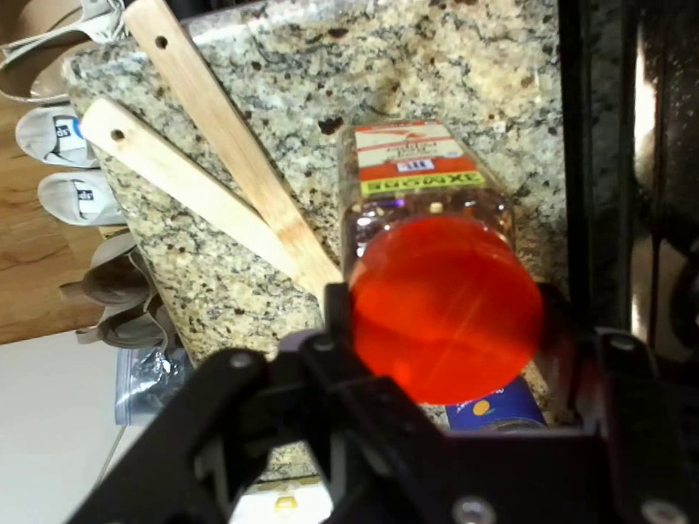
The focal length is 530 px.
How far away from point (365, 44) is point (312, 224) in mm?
114

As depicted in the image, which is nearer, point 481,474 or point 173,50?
point 481,474

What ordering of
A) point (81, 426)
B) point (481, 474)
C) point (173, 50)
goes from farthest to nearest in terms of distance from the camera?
point (81, 426) → point (173, 50) → point (481, 474)

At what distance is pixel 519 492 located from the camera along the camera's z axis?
8.3 cm

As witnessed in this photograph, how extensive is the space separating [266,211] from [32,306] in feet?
4.322

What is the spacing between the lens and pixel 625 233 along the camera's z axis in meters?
0.290

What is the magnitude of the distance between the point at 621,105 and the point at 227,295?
0.861 feet

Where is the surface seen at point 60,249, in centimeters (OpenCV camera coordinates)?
(-71.6, -3.2, 131.5)

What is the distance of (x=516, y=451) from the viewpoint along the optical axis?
93 mm

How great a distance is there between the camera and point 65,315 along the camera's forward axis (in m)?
1.398

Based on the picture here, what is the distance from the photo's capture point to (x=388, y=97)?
0.311m

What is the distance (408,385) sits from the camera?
154 mm

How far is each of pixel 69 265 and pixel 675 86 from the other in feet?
4.537

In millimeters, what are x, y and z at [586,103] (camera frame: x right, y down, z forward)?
(132, -88, 299)

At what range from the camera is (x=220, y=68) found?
0.301m

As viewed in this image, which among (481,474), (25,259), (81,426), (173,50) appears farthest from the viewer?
(25,259)

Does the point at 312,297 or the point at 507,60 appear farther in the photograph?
the point at 312,297

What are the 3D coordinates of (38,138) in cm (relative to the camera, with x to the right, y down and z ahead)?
(-40.3, -16.0, 68.9)

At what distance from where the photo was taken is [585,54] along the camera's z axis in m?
0.287

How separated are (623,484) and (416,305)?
76 millimetres

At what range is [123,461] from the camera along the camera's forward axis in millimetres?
87

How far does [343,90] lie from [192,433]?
253 mm

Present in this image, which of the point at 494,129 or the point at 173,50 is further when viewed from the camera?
the point at 494,129
